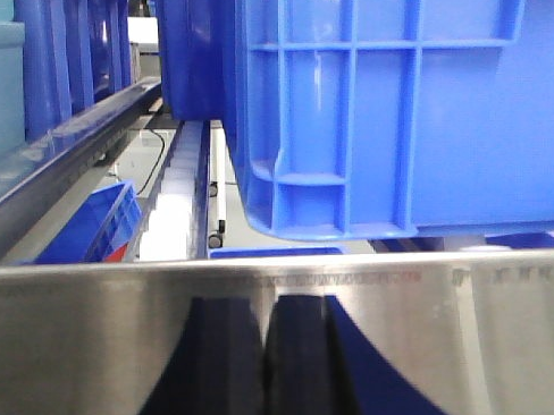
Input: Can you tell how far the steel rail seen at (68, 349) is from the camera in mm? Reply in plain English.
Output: The distance between the lens and the steel rail seen at (68, 349) is 189 mm.
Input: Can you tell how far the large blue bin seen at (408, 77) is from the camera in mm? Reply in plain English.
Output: The distance between the lens and the large blue bin seen at (408, 77) is 240 mm.
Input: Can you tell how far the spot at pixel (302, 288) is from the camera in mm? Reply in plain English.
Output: The distance between the lens and the spot at pixel (302, 288) is 206 mm.
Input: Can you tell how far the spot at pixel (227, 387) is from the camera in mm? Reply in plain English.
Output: The distance between the lens and the spot at pixel (227, 387) is 81 mm.
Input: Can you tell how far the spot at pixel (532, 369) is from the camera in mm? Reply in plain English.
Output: The distance between the lens and the spot at pixel (532, 369) is 208 mm.
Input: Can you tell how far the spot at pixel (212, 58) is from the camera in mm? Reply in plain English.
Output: The distance between the lens and the spot at pixel (212, 58) is 622 mm.
